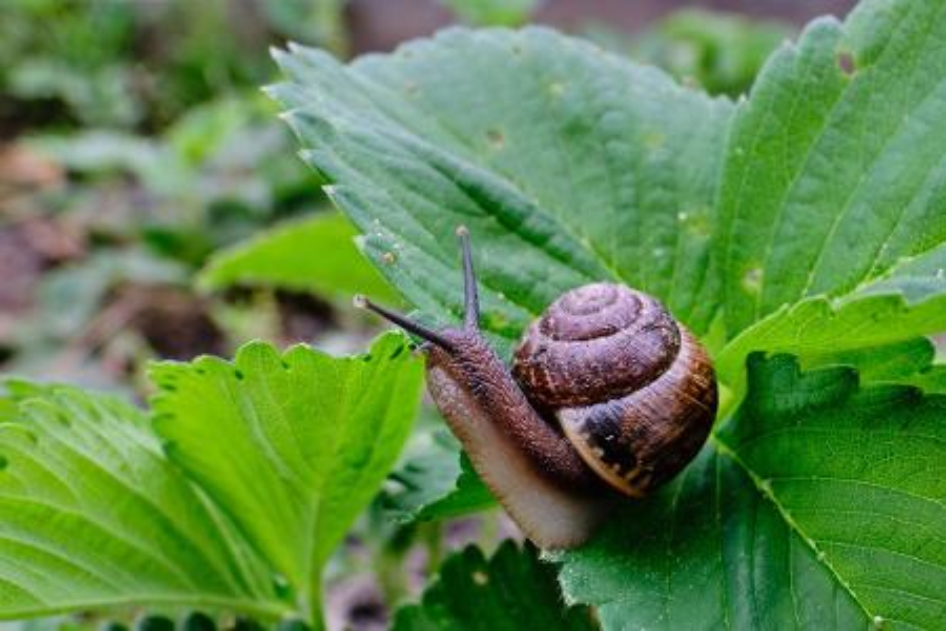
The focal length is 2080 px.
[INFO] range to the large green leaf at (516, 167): 21.4 cm
